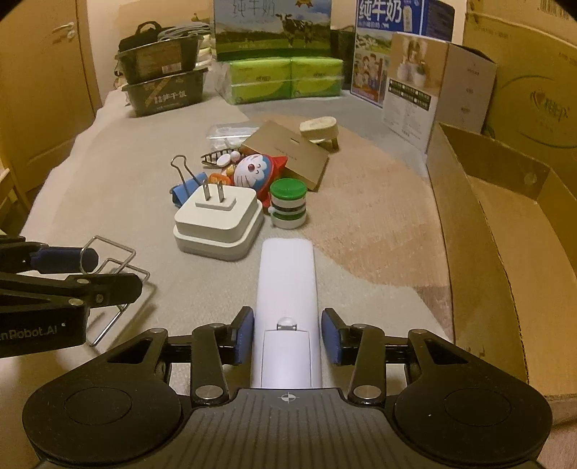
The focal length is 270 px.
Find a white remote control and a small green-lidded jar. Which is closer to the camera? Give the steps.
White remote control: pixel (286, 288), depth ≈ 14.7 cm
Small green-lidded jar: pixel (288, 207), depth ≈ 21.1 cm
Comparison: 14.7 < 21.1
Closer to the camera: white remote control
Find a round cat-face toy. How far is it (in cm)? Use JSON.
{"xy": [254, 171], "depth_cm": 22.1}
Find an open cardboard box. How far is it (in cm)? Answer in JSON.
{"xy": [505, 224], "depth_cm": 23.6}
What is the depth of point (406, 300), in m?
0.175
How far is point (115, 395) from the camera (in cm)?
4.8
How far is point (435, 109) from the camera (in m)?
0.300
